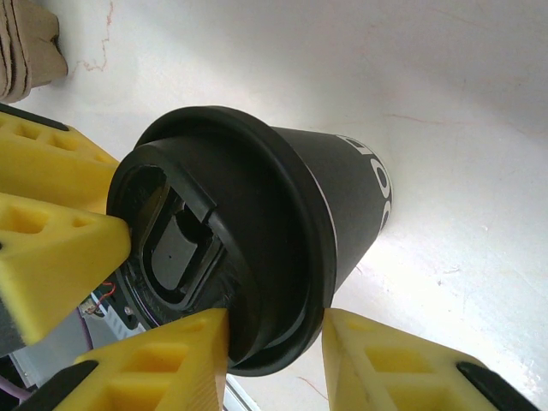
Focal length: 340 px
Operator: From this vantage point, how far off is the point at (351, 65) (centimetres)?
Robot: 17.8
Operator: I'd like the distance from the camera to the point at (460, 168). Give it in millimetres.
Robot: 158
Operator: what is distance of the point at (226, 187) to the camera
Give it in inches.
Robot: 3.4
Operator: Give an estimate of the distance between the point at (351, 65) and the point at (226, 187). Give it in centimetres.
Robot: 12.7
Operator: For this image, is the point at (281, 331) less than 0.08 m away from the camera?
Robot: No
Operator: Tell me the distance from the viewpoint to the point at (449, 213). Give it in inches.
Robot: 6.5
